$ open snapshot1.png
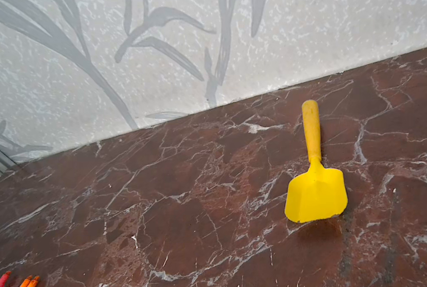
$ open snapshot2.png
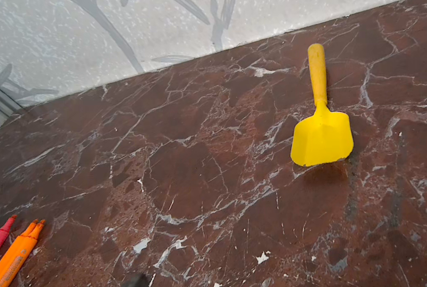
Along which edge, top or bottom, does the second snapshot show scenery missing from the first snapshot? Bottom
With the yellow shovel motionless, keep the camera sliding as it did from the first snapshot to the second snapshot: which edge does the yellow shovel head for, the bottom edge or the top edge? The top edge
